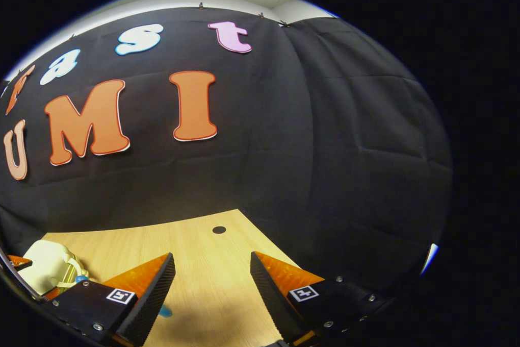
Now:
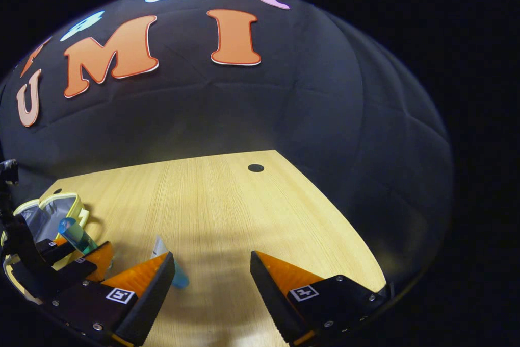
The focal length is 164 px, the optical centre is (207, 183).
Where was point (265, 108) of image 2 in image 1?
[224, 175]
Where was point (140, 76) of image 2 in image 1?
[115, 154]
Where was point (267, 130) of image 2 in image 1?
[228, 193]
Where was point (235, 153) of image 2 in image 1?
[202, 217]
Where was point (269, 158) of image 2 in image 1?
[231, 219]
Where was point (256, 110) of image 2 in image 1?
[216, 178]
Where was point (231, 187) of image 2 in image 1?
[199, 248]
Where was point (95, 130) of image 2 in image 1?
[81, 197]
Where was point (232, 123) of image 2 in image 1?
[197, 192]
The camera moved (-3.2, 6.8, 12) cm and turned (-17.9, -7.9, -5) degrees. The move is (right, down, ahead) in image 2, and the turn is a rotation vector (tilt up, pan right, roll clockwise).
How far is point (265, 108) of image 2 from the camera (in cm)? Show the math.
In image 1: (224, 175)
Lens distortion: too large to triangulate
Estimated depth ≈ 49.8 cm
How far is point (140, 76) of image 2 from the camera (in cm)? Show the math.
In image 1: (115, 154)
Lens distortion: too large to triangulate
Estimated depth ≈ 37.2 cm
